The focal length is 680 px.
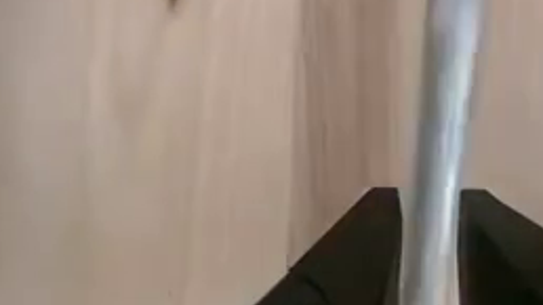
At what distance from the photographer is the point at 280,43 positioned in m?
0.161

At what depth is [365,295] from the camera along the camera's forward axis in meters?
0.069

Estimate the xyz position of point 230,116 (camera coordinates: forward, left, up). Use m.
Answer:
(0.159, 0.009, 0.008)

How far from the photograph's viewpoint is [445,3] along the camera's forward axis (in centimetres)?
16.7

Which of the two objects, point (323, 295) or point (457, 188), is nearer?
point (323, 295)

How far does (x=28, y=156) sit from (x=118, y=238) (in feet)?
0.085

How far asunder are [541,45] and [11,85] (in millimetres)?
131

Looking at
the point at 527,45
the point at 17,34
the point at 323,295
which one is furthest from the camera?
the point at 527,45

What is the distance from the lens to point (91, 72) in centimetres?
15.3

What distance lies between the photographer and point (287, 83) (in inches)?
6.36

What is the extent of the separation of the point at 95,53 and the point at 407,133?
7.6 cm

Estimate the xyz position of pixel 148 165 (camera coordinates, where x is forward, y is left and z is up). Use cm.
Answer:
(15.5, 2.7, -0.2)

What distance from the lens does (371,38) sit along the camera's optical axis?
16.6 centimetres

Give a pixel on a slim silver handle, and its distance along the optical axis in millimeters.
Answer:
(449, 74), 166 millimeters

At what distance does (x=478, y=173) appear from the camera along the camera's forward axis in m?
0.173

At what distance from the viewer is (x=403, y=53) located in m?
0.168

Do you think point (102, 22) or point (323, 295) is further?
point (102, 22)
